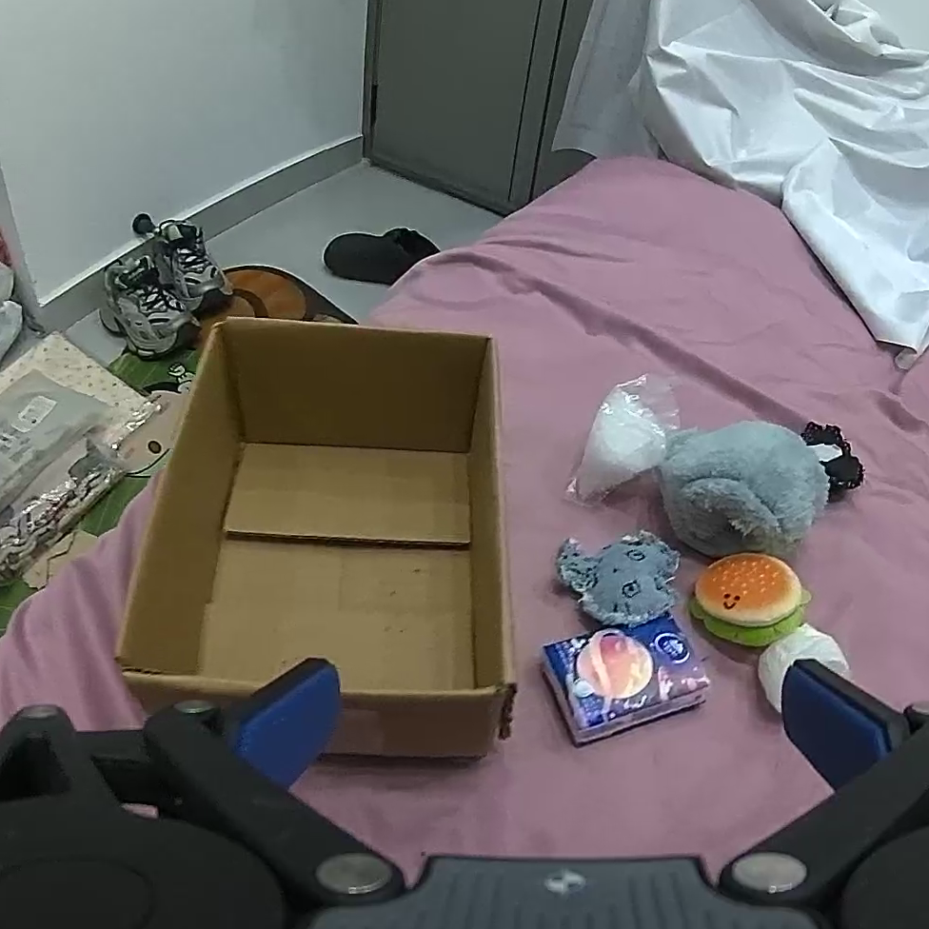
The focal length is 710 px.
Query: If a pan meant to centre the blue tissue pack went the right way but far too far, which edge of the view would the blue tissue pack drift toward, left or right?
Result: left
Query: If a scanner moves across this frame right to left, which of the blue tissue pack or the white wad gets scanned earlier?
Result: the white wad
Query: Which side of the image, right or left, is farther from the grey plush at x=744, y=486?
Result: left
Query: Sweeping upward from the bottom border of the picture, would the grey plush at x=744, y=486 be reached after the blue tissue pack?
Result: yes
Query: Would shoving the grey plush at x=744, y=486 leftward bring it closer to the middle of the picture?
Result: yes
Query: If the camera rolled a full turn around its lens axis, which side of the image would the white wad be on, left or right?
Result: right
